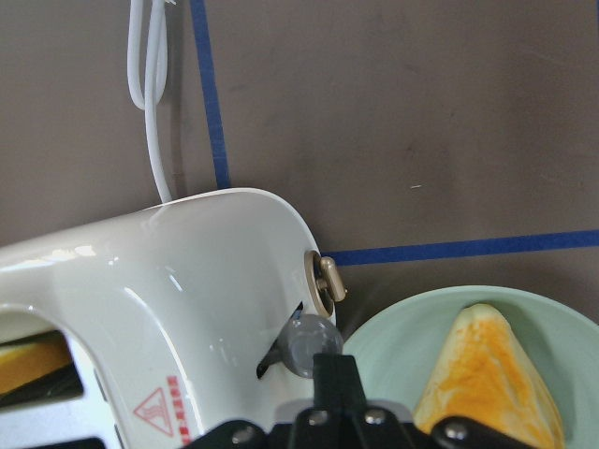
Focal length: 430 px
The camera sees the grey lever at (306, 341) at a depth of 157 mm.
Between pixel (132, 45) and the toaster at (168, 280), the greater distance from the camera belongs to pixel (132, 45).
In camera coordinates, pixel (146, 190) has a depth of 309 mm.
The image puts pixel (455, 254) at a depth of 273 mm.
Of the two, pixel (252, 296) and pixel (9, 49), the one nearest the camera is pixel (252, 296).
